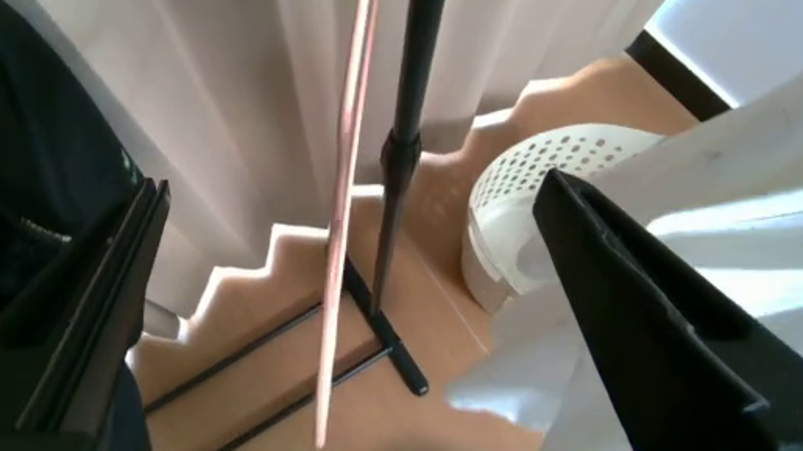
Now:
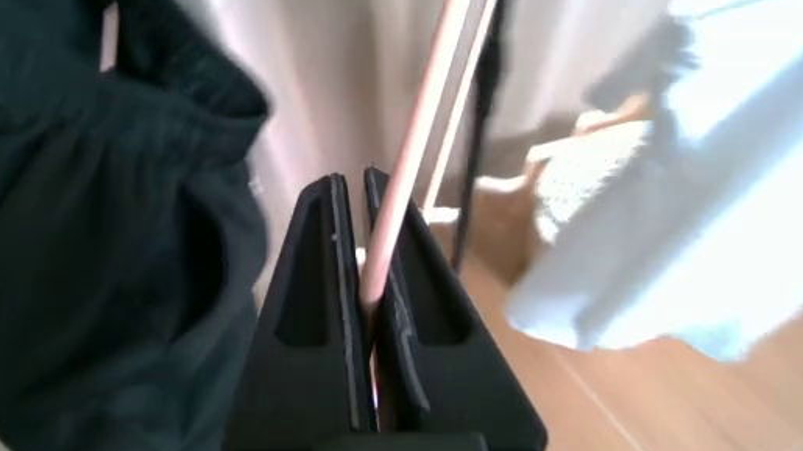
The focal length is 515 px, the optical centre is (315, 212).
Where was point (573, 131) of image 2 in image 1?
[518, 101]
